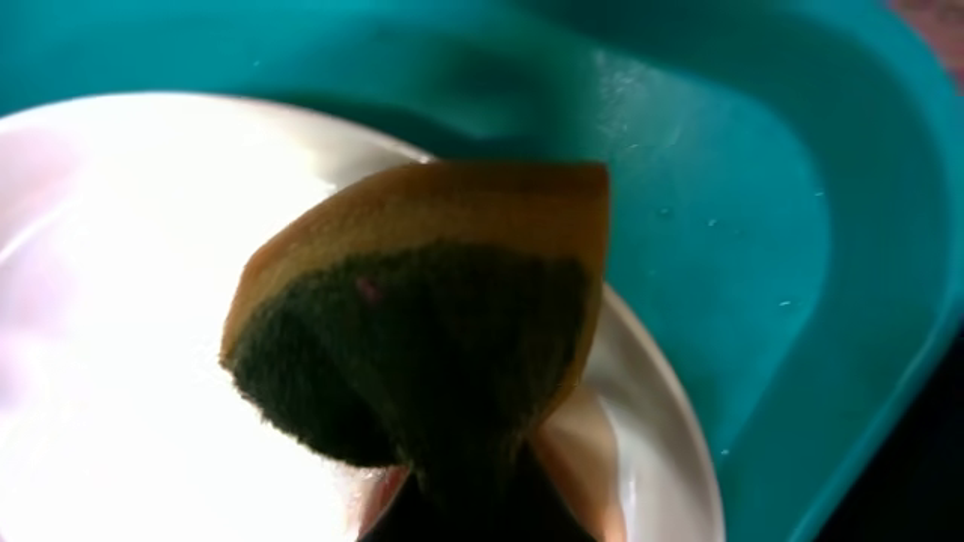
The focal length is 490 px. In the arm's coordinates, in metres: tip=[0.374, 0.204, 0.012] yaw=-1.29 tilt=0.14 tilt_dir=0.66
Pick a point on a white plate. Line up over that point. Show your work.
White plate: at (155, 181)
Going straight down, the gripper lands at: (480, 408)
Error right in the image ~ -0.061 m
Error up in the image ~ 0.050 m
Image right, in the arm's axes = (cos(yaw), sin(yaw)) = (cos(-1.29), sin(-1.29)) = (0.277, -0.961)
Image up, in the arm's axes = (-sin(yaw), cos(yaw)) = (0.961, 0.277)
Move = error right * image right + error up * image up = -0.061 * (0.277, -0.961) + 0.050 * (0.961, 0.277) = (0.031, 0.072) m
Target = tip + move = (0.374, 0.204) + (0.031, 0.072) = (0.405, 0.276) m
Distance to move = sqrt(0.031**2 + 0.072**2) = 0.078 m
Lined up already (within 0.02 m)? 0.078 >= 0.02, so no
